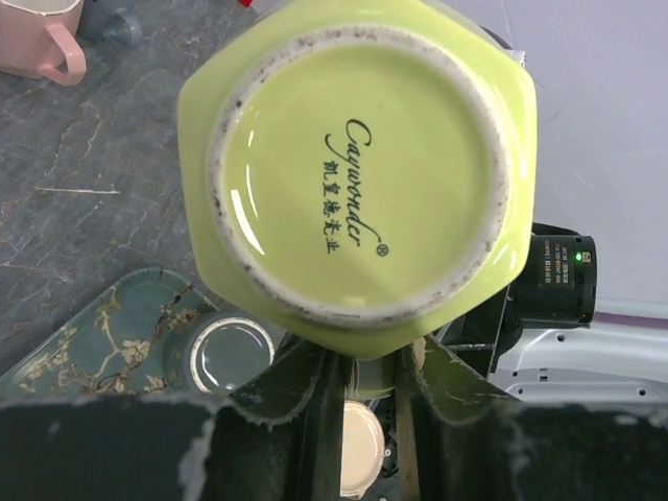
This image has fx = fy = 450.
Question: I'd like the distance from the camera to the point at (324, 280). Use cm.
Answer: 7.4

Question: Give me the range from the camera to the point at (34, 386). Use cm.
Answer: 39.0

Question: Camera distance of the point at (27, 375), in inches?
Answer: 15.4

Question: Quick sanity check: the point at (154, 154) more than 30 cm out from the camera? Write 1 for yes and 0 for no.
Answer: 1

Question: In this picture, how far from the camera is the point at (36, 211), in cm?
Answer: 43.6

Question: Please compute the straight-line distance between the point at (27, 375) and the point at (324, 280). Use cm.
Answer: 41.3

